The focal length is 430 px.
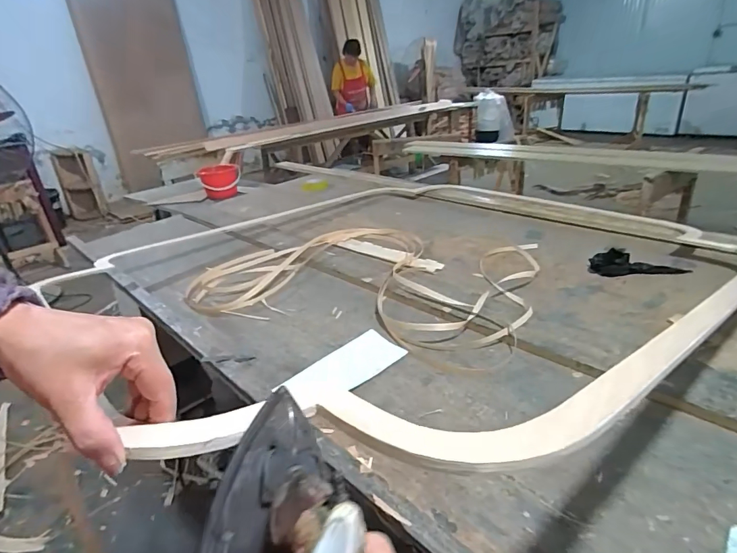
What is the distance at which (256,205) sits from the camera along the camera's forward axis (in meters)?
1.883

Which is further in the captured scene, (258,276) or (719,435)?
(258,276)

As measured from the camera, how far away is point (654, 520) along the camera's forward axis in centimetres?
48.4

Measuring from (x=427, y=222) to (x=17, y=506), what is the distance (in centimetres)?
186.7

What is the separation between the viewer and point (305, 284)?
1100mm

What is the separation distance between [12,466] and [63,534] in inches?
21.97

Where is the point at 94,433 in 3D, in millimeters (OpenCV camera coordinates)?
(-172, 98, 266)

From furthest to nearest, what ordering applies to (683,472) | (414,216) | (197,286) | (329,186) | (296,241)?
(329,186) → (414,216) → (296,241) → (197,286) → (683,472)

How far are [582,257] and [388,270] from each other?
1.703 ft

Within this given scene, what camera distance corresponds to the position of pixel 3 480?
1.694 metres

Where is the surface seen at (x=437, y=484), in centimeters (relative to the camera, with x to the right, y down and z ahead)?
(8.6, 26.1, 54.5)

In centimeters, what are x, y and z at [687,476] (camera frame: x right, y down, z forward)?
(38.9, 24.3, 53.4)

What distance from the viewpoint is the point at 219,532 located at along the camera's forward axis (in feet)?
0.895

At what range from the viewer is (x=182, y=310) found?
100.9 cm

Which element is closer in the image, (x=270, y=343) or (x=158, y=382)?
(x=158, y=382)

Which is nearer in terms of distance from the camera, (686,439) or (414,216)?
(686,439)

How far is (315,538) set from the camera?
23.1 cm

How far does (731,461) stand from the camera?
0.547m

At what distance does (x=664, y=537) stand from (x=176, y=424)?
0.512 metres

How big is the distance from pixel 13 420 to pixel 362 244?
1.969 metres

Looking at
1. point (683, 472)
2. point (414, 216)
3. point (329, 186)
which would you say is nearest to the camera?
point (683, 472)

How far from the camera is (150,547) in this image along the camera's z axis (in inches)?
54.86

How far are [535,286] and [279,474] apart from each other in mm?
854
